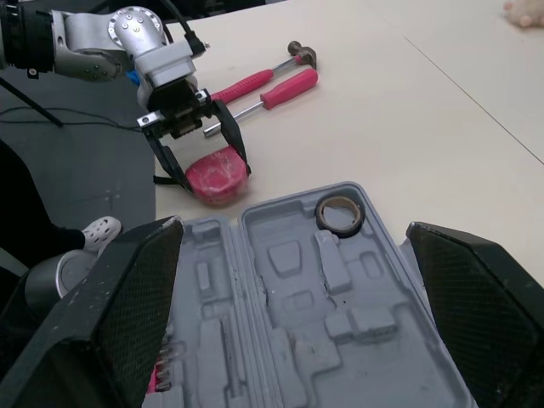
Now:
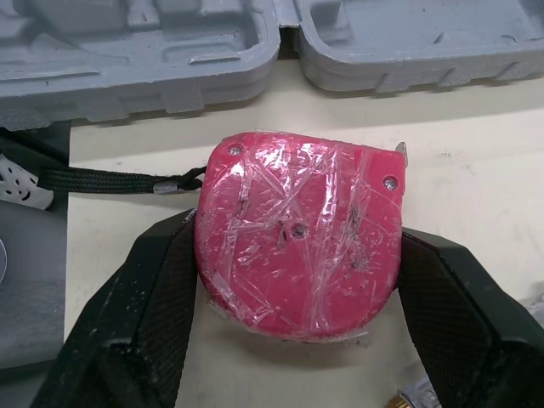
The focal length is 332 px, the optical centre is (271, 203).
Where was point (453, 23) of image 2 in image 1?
[380, 392]
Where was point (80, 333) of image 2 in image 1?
on the gripper
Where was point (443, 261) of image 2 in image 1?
on the gripper
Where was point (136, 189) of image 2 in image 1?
moved
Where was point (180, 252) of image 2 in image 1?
on the gripper
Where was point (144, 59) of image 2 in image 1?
out of view
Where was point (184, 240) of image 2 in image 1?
on the gripper
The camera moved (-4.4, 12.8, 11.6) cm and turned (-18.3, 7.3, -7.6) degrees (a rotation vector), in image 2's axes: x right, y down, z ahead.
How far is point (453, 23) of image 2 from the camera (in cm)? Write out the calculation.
Same point in image 1: (380, 392)
Lens distortion: small
Corrected for the turn = (380, 392) rotated by (18.3, -7.3, 7.6) degrees = (309, 275)
Shift in y = 275 - 23 = 252 px
Pixels from centre = 275 - 203 = 72 px
Depth = (focal length × move down - pixels from centre × move ahead) / shift = (332 × 12.8 - 72 × 11.6) / 252 = (4249.6 - 835.2) / 252 = 3414.4 / 252 = 13.5 cm
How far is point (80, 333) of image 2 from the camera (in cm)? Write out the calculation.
Same point in image 1: it moves with the camera, so can't triangulate
Depth ≈ 5.7 cm
